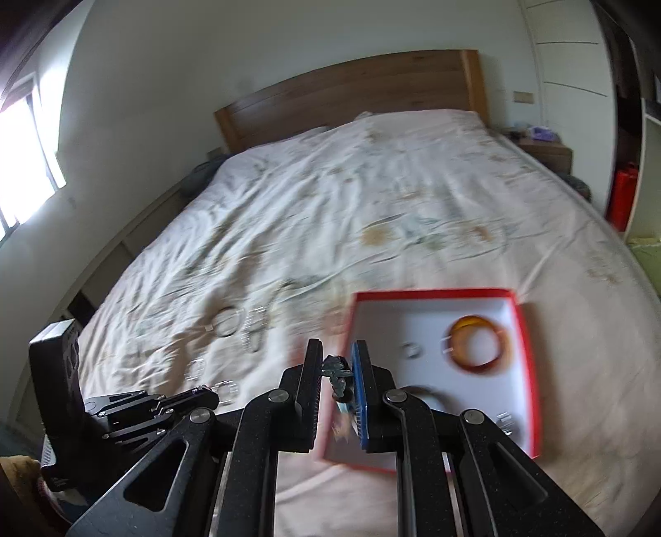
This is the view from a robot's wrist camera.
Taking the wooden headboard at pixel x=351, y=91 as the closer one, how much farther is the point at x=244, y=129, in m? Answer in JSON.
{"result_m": 0.271}

